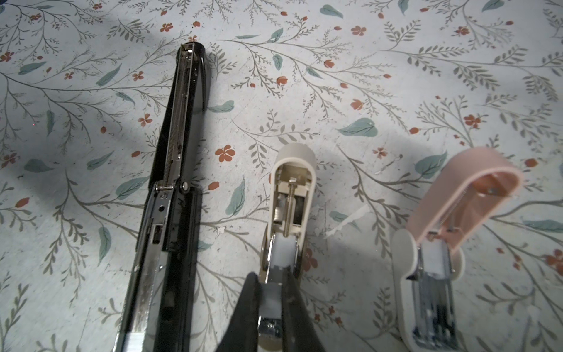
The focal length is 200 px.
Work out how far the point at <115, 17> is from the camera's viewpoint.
27.0cm.

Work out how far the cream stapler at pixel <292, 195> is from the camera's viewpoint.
10.1cm.

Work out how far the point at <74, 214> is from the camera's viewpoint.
16.4cm.

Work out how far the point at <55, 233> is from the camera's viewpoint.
15.9cm.

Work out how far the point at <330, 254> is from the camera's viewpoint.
13.9cm.

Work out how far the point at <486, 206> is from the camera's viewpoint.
9.4cm.

